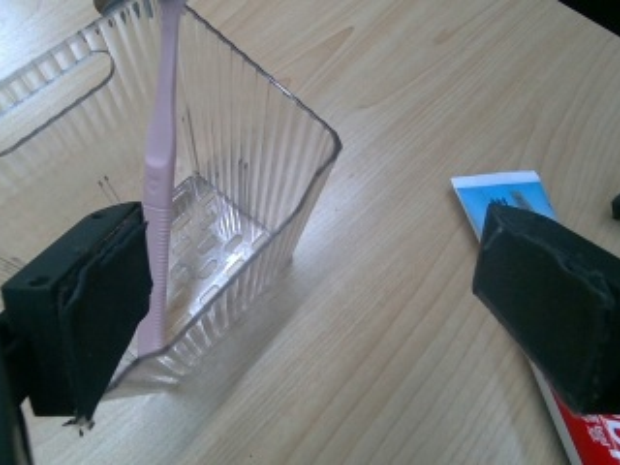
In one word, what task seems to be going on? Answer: Tidying
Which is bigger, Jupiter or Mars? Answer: Jupiter is bigger.
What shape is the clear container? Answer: It is a roughly rectangular open box with rounded corners.
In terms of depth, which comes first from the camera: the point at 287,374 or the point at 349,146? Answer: The point at 287,374.
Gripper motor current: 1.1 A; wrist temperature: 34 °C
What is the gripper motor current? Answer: 1.1 A
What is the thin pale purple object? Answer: It is a toothbrush.
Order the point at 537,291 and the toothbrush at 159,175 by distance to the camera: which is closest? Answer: The point at 537,291.
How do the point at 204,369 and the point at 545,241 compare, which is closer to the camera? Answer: The point at 545,241.
